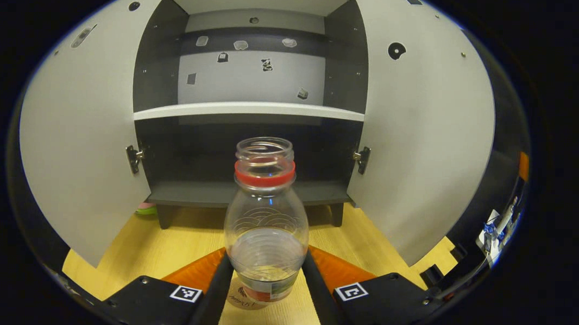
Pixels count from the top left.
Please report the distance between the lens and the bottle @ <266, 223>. ~0.085 metres.
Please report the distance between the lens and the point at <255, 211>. ~0.085 metres.
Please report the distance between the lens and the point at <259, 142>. ~0.091 metres.
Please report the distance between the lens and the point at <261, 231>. ~0.086 metres.
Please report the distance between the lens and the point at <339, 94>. ~0.438 metres.
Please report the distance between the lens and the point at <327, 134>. ~0.498 metres.
